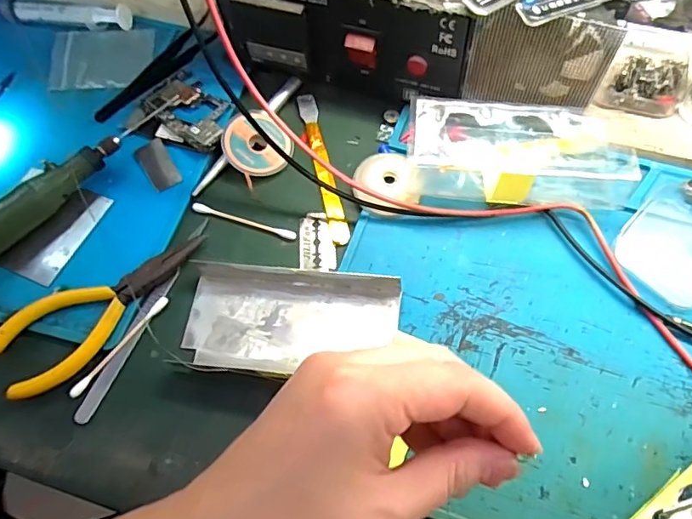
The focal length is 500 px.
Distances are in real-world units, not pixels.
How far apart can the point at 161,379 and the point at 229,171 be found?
0.457ft

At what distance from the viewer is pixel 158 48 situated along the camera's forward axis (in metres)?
0.393

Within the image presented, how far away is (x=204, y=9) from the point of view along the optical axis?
1.256 feet

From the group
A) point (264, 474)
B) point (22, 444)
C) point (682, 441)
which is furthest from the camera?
point (22, 444)

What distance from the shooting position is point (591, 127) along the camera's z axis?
293 mm

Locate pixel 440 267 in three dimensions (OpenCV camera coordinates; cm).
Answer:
(5.9, 0.5, 30.0)

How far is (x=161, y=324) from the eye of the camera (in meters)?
0.299

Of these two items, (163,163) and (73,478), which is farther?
(163,163)

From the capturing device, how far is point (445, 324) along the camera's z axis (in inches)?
11.17

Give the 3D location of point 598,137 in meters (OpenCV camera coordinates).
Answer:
(0.152, -0.073, 0.289)

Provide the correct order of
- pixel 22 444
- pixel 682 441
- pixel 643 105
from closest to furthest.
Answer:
pixel 682 441 < pixel 22 444 < pixel 643 105

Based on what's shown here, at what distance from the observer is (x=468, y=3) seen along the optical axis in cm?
26.3

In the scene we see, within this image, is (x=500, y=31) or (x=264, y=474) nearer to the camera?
(x=264, y=474)

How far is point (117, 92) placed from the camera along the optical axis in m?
0.380

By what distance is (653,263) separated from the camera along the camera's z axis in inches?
11.20

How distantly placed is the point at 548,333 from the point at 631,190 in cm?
11.0

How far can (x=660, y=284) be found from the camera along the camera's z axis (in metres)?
0.278

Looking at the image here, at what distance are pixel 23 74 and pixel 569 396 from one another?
433 millimetres

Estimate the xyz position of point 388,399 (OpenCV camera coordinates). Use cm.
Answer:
(1.5, 4.7, 16.3)

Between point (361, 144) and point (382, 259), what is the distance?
0.299ft

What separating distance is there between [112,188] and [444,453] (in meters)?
0.275

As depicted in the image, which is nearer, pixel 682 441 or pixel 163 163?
pixel 682 441

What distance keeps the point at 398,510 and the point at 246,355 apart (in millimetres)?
143
